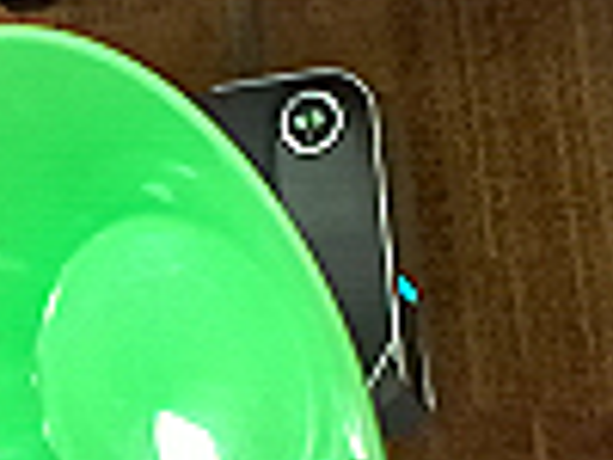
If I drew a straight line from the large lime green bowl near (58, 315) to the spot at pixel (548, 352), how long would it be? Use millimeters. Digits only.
645
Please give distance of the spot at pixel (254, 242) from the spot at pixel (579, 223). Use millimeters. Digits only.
648
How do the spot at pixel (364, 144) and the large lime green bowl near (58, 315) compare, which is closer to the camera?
large lime green bowl near (58, 315)
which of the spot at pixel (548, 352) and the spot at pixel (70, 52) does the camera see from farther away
spot at pixel (548, 352)
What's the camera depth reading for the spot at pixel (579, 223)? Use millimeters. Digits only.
701
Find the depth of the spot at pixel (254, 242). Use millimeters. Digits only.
151
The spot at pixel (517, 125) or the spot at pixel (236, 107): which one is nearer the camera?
spot at pixel (236, 107)
